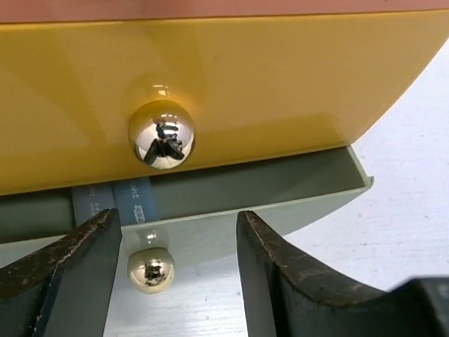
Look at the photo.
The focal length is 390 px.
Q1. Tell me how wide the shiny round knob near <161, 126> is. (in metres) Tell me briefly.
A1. Side to side, the width of the shiny round knob near <161, 126> is about 0.021m.

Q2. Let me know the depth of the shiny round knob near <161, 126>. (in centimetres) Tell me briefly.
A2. In this image, the depth of the shiny round knob near <161, 126> is roughly 12.0cm.

